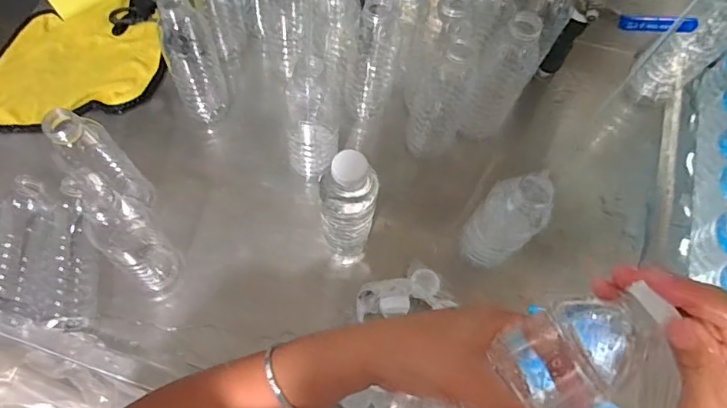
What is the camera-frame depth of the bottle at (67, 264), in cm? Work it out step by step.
Edge pixels: (68, 179), (61, 330)
Real span parallel to the image plane ≈ 16.6 cm
Apparent span = √((68 - 61)² + (330 - 179)²) = 151 px
Focal length ≈ 500 px
Depth = focal length × real span / apparent span = 500 × 16.6 / 151 = 55.0 cm
